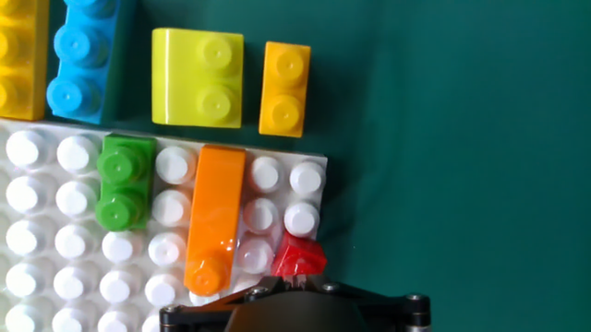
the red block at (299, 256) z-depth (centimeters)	29.9
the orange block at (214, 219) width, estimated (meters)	0.032
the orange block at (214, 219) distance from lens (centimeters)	29.0
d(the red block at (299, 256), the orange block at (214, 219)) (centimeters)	6.6
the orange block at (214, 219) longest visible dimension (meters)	0.102
